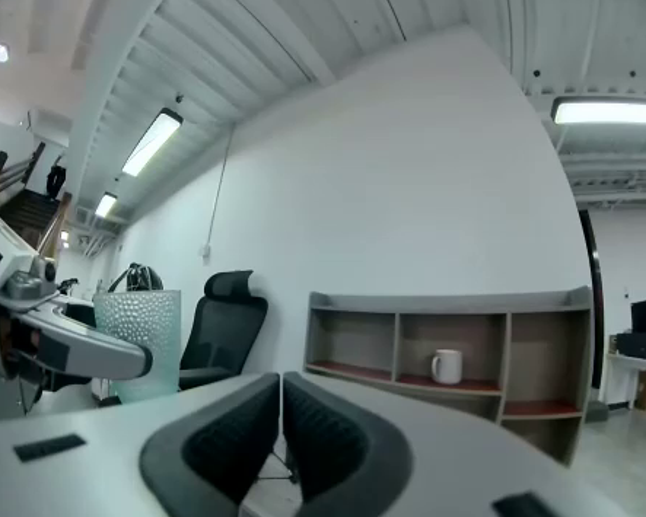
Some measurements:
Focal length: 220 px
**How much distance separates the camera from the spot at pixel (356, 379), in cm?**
68.2 cm or so.

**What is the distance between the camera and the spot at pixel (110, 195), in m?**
Around 2.166 m.

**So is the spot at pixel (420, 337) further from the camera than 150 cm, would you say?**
No.

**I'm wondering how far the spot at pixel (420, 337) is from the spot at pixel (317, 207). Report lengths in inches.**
It comes to 27.2 in.

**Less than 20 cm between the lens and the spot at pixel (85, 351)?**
Yes.

